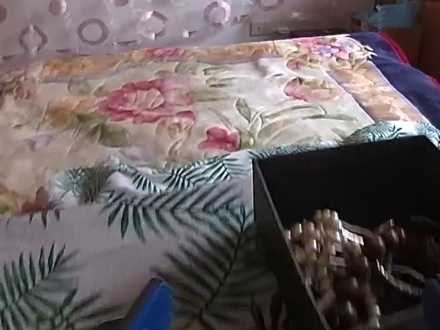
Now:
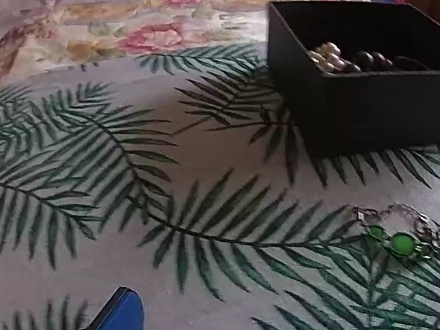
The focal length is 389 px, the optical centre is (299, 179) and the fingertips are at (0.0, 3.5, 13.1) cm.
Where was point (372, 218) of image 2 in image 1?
out of view
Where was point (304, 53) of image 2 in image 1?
[294, 264]
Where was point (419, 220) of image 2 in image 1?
out of view
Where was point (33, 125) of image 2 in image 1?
out of view
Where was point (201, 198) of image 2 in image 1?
out of view
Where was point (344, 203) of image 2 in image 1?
out of view
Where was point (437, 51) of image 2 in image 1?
out of view
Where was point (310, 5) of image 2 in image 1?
[302, 160]
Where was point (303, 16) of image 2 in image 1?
[295, 171]
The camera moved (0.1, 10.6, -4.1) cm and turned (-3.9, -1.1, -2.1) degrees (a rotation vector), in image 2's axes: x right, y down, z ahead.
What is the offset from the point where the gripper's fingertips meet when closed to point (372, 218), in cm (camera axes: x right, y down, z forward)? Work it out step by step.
Same point in image 1: out of view, so can't triangulate
Estimated depth ≈ 20.0 cm
Right of the camera = (x - centre x) × depth / focal length = (372 - 299) × 20.0 / 389 = 3.8 cm
Down from the camera = (y - centre y) × depth / focal length = (218 - 179) × 20.0 / 389 = 2.0 cm
From the fingertips = (right, down, depth) - fingertips = (3.8, 2.0, 20.0) - (0.0, 3.5, 13.1) = (3.8, -1.5, 6.9) cm
Between the fingers? no
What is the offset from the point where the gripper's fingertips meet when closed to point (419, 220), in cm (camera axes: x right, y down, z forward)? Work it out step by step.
Same point in image 1: out of view, so can't triangulate
Estimated depth ≈ 20.1 cm
Right of the camera ≈ 6.4 cm
Down from the camera ≈ 2.2 cm
From the fingertips = (right, down, depth) - fingertips = (6.4, 2.2, 20.1) - (0.0, 3.5, 13.1) = (6.4, -1.3, 7.0) cm
Between the fingers? no
